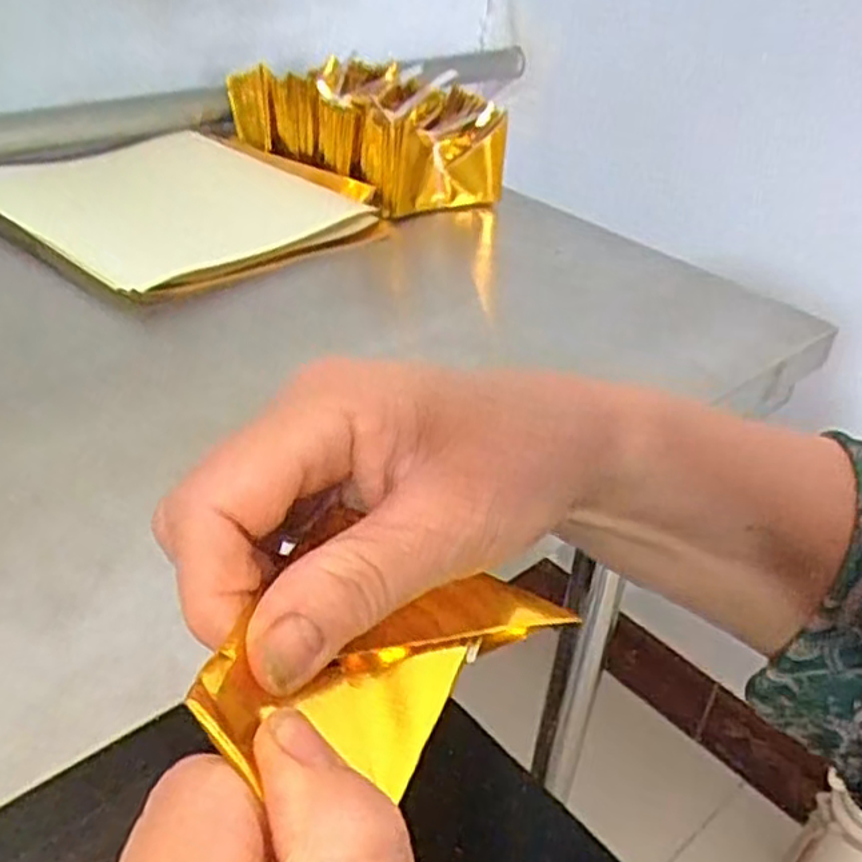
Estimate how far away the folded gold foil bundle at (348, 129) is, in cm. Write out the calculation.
Endpoints: (226, 83), (503, 179)
Physical size ≈ 25.2 cm
Size in pixels = √((503 - 226)² + (179 - 83)²) = 293 px
Focal length ≈ 870 px
Distance = focal length · physical size / size in pixels = 870 · 25.2 / 293 = 74.8 cm
